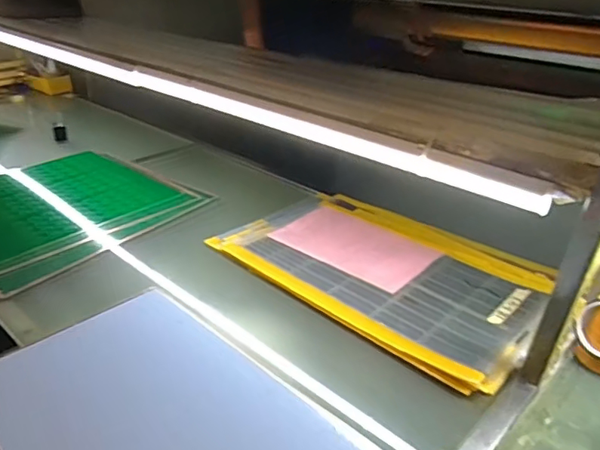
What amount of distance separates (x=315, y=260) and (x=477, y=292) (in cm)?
29.4

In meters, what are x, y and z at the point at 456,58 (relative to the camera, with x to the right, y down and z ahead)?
(0.484, -0.518, 1.745)

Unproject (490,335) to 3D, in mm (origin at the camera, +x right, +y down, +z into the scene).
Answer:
(297, 177, 854)

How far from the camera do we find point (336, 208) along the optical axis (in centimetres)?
122.7

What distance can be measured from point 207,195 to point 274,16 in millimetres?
736

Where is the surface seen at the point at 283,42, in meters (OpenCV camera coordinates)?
(-0.059, -0.573, 1.696)

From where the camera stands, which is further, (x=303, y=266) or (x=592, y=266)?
(x=303, y=266)

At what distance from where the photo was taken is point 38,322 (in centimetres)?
78.7

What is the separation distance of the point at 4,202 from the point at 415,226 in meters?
1.074

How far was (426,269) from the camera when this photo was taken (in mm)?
1008

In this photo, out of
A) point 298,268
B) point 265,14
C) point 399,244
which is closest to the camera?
point 298,268

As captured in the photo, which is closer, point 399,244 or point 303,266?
point 303,266

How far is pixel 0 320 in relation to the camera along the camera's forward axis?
2.583ft

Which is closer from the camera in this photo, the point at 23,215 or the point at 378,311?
the point at 378,311

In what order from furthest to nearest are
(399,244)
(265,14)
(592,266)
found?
(265,14) → (399,244) → (592,266)

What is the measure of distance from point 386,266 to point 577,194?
1.329 ft

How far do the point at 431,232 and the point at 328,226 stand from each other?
222mm

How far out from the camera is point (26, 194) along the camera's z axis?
145.1cm

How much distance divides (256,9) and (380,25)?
43.4 centimetres

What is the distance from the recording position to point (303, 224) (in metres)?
1.152

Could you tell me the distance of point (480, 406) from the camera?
745 millimetres

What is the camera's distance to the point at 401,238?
1.126 metres

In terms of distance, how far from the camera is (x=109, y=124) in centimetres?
202.5
